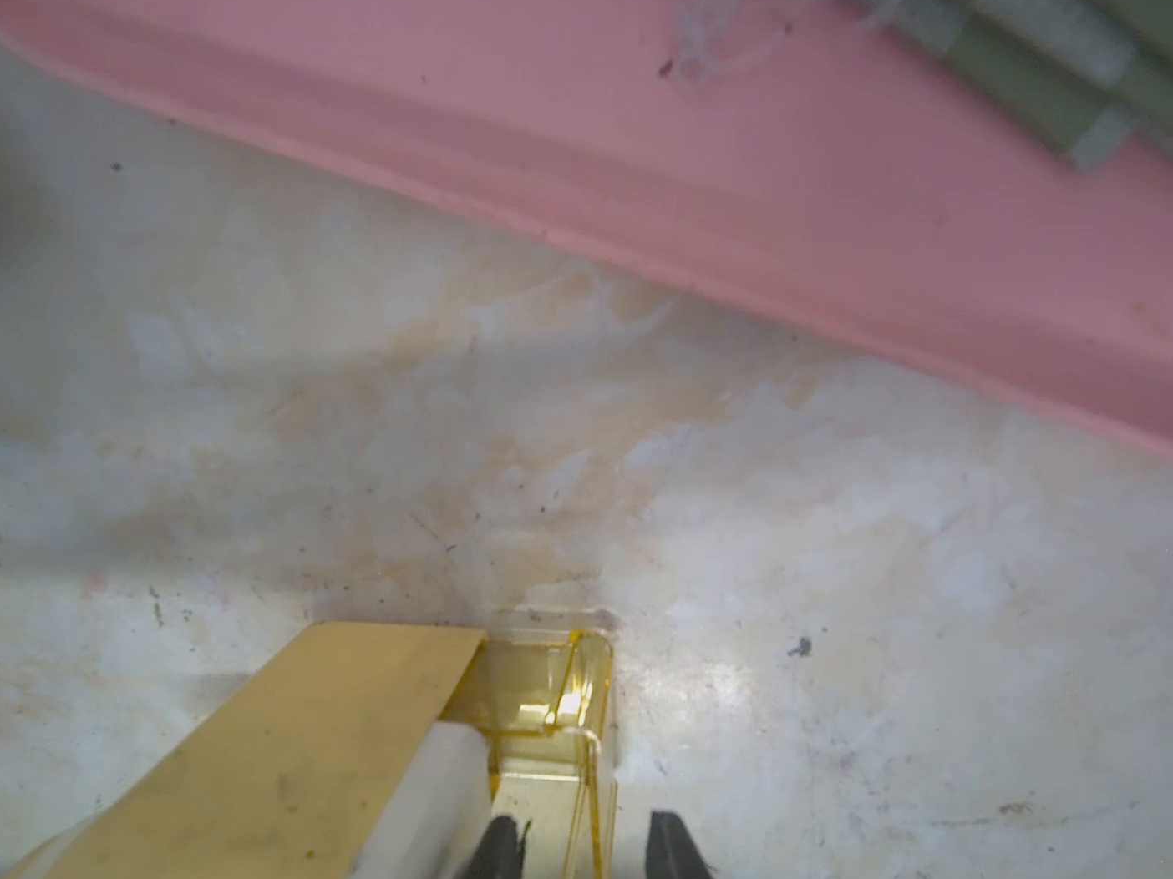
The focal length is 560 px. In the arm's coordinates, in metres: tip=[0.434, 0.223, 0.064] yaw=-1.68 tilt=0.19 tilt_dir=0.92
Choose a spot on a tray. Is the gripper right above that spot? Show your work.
Tray: pixel (559, 694)
Going straight down, the gripper lands at: (624, 642)
Error right in the picture ≈ -0.013 m
Error up in the picture ≈ -0.007 m
Picture right, in the arm's axes = (cos(yaw), sin(yaw)) = (cos(-1.68), sin(-1.68)) = (-0.109, -0.994)
Picture up, in the arm's axes = (-sin(yaw), cos(yaw)) = (0.994, -0.109)
Move = error right · picture right + error up · picture up = -0.013 · (-0.109, -0.994) + (-0.007) · (0.994, -0.109) = (-0.006, 0.014) m
Goal = tip + move = (0.434, 0.223) + (-0.006, 0.014) = (0.428, 0.237) m
Length of the move = √((-0.006)² + 0.014²) = 0.015 m
Lined up (within 0.02 m)? 0.015 < 0.02, so yes
